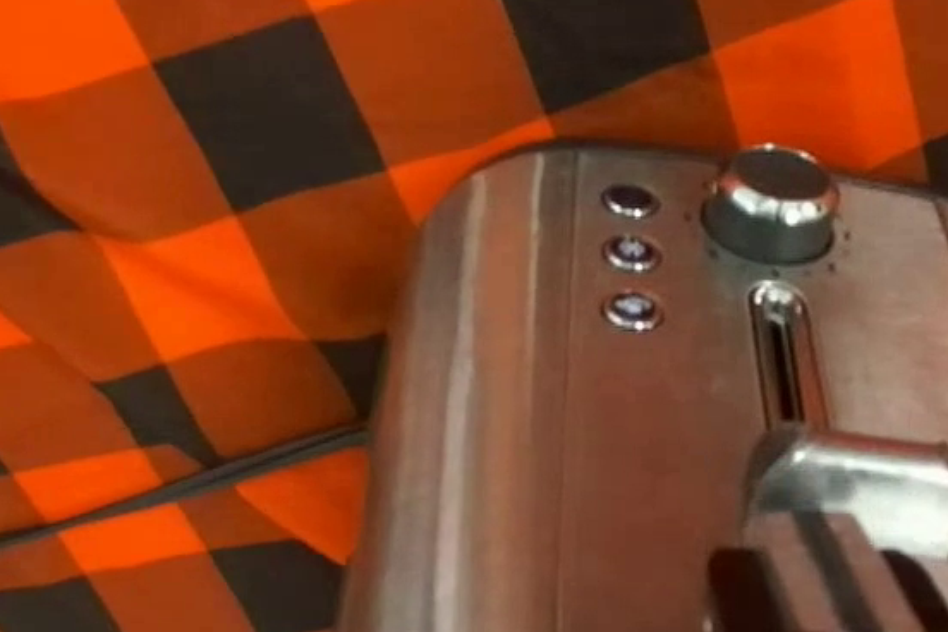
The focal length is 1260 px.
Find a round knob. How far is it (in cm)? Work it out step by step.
Position in the image: (771, 203)
Edges: (712, 189), (832, 219)
Size in the image = sqrt((832 - 712)**2 + (219 - 189)**2) = 124 px
Real size ~ 2.4 cm
Distance = focal length * real size / size in the image = 1260 * 2.4 / 124 = 24.4 cm
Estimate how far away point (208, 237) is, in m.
0.308
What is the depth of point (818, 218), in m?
0.244
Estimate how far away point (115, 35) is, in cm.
28.2
